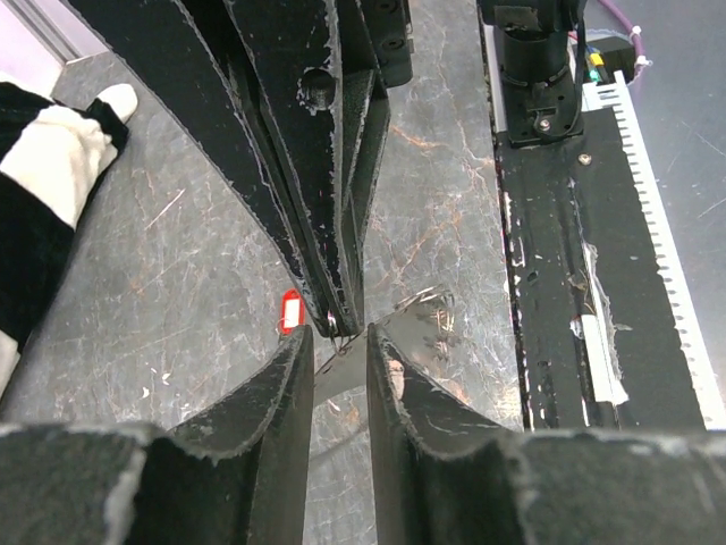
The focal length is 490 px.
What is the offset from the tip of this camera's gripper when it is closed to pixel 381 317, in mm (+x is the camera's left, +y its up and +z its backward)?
(-24, -22, -297)

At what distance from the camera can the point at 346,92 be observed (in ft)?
0.460

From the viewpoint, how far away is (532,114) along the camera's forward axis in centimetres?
49.6

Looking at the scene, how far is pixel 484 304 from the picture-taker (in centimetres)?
42.7

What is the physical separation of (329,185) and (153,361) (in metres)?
0.439

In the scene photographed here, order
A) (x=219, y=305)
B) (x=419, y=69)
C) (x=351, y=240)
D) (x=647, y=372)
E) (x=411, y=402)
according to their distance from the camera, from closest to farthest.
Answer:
1. (x=411, y=402)
2. (x=351, y=240)
3. (x=647, y=372)
4. (x=219, y=305)
5. (x=419, y=69)

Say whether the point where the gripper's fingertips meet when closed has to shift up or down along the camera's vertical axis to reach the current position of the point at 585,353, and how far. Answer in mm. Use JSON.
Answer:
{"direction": "down", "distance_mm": 44}

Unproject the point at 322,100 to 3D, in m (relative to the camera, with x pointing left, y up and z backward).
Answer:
(0.009, 0.037, -0.105)

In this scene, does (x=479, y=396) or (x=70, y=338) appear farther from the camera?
(x=70, y=338)

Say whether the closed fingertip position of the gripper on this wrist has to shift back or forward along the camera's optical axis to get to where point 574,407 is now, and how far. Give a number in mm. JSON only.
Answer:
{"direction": "forward", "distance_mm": 220}

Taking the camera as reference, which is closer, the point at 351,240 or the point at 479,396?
the point at 351,240

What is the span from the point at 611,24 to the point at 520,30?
15.6 centimetres

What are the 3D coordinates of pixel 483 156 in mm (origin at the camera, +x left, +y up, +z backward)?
(-122, 118, -504)

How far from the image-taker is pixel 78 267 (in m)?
0.585

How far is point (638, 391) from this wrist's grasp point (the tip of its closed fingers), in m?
0.305

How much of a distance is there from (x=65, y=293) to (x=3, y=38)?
509mm

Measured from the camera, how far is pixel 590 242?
0.426 metres

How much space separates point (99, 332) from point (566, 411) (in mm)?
471

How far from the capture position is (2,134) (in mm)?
516

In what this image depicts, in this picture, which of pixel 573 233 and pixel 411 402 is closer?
pixel 411 402

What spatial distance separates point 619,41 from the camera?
0.523 m

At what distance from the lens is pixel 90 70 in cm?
81.4

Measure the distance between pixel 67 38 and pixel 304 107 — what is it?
988 millimetres

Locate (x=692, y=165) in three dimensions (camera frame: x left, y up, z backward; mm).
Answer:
(-288, 94, -437)

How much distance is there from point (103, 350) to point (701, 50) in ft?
2.242

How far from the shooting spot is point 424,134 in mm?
539

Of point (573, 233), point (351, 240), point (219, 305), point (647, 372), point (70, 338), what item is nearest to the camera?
point (351, 240)
